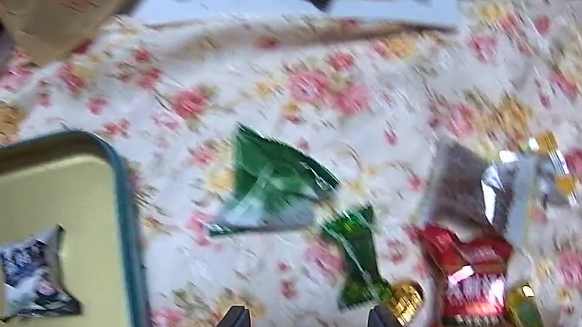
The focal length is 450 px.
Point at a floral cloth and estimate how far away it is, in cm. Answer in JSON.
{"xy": [366, 77], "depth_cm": 28.7}
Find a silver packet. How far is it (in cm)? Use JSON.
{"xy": [517, 186], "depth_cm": 23.7}
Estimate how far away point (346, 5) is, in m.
0.28
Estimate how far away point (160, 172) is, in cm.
27.1
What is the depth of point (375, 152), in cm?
27.6
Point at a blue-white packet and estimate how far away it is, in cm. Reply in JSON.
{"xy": [33, 271], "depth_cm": 22.7}
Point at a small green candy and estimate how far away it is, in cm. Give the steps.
Location: (357, 262)
Edge pixels: (344, 211), (365, 303)
Span in the image = √((365 - 344)² + (303 - 211)²) = 94 px
True span ≈ 5.3 cm
Depth = focal length × true span / span in the image = 450 × 5.3 / 94 = 25.4 cm
